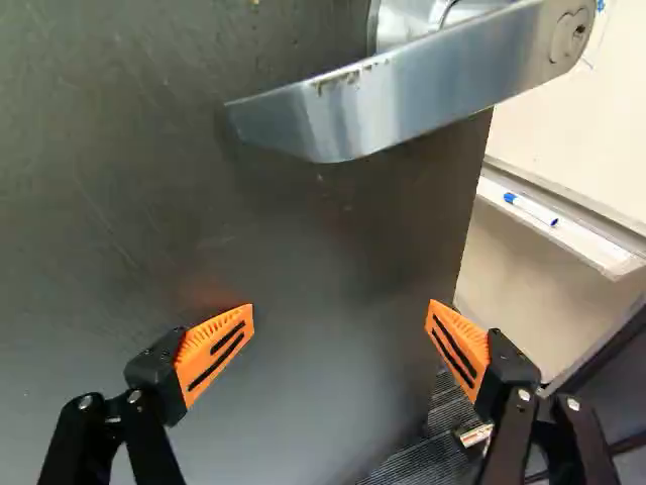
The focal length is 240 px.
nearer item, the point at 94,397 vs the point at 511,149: The point at 94,397
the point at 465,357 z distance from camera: 131mm
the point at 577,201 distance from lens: 454mm
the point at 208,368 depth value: 136mm
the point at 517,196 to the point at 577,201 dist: 105mm
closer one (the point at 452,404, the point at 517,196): The point at 517,196
